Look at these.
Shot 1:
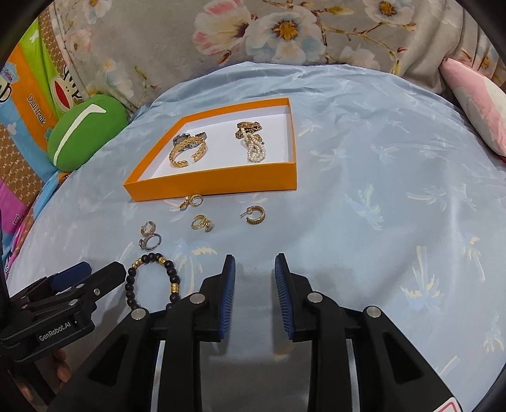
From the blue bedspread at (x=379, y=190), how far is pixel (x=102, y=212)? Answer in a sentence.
My estimate is 0.361 meters.
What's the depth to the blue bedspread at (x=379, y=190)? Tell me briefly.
Depth: 0.163 meters.
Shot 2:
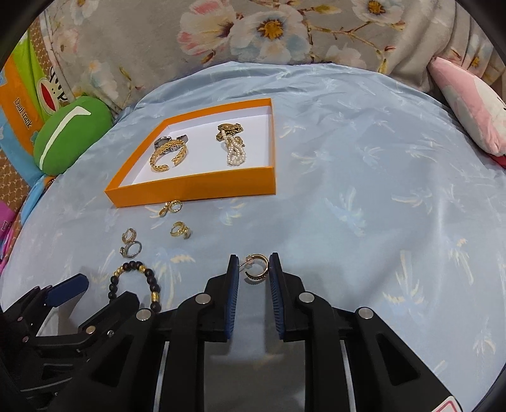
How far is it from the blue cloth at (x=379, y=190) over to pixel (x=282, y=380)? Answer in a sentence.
My estimate is 0.181 meters.
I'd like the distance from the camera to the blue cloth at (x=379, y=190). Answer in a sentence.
It's roughly 0.165 meters from the lens.
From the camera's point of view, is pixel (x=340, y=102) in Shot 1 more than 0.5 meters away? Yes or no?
no
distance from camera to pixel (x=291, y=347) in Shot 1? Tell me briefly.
Roughly 0.096 meters.
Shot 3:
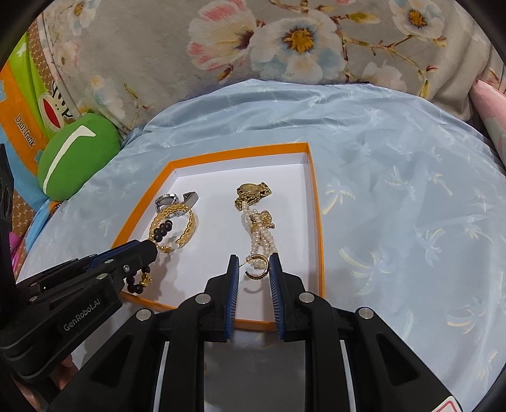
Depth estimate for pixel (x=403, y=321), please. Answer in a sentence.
That's 0.097 meters.
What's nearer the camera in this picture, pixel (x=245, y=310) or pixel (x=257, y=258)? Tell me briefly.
Pixel (x=245, y=310), I think.
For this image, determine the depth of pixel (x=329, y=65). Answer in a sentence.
The camera is 0.336 meters from pixel (x=329, y=65).
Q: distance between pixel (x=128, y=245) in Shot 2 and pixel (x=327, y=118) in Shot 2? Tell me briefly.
~0.315 meters
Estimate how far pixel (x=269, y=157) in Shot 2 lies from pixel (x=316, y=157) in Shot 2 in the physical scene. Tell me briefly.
approx 0.055 meters
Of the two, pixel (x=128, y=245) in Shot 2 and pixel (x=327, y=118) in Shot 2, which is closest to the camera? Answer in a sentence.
That's pixel (x=128, y=245) in Shot 2.
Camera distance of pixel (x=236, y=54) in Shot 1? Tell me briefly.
About 0.428 meters.
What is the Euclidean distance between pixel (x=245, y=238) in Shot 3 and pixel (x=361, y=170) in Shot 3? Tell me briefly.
~0.161 meters
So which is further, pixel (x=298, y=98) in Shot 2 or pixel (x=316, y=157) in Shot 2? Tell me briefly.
Looks like pixel (x=298, y=98) in Shot 2.
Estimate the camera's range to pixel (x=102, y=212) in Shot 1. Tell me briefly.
0.234 meters from the camera.
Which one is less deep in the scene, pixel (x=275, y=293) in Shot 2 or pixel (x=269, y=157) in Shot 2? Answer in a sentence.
Pixel (x=275, y=293) in Shot 2 is nearer the lens.
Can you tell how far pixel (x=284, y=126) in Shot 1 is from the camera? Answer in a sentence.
Its depth is about 0.281 meters.
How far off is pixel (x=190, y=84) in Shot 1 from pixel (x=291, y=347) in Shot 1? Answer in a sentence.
They're about 0.606 meters apart.
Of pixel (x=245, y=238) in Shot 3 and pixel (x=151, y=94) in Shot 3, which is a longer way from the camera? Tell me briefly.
Probably pixel (x=151, y=94) in Shot 3.
